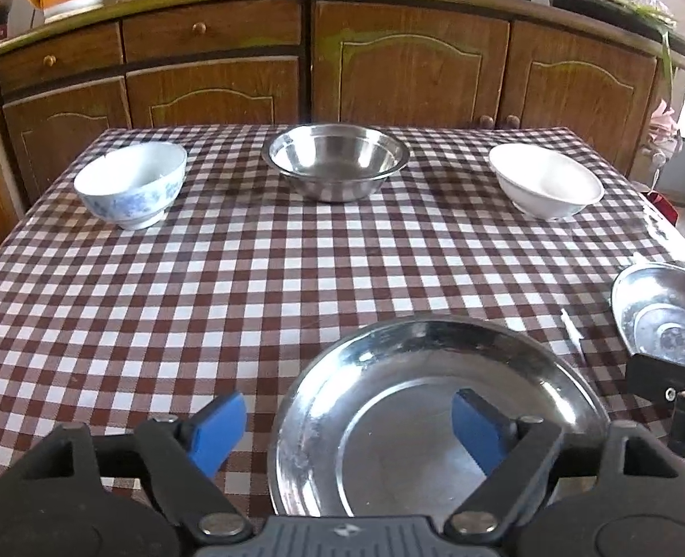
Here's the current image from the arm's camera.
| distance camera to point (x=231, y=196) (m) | 0.480 |
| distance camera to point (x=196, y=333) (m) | 0.323 |
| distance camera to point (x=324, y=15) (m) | 0.675 |
